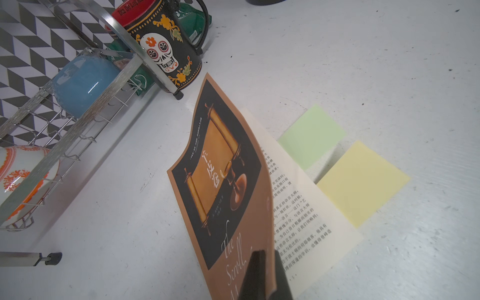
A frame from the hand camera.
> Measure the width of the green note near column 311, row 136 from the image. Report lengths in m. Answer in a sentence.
To grasp the green note near column 311, row 136, the gripper must open about 0.07 m.
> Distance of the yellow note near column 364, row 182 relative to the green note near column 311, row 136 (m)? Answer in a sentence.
The segment joining the green note near column 311, row 136 and the yellow note near column 364, row 182 has a length of 0.07 m.
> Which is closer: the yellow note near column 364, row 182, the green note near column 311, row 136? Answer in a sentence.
Of the yellow note near column 364, row 182 and the green note near column 311, row 136, the shallower in depth is the yellow note.
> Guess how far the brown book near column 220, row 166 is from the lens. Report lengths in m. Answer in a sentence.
Relative to the camera, the brown book near column 220, row 166 sits at a depth of 0.19 m.
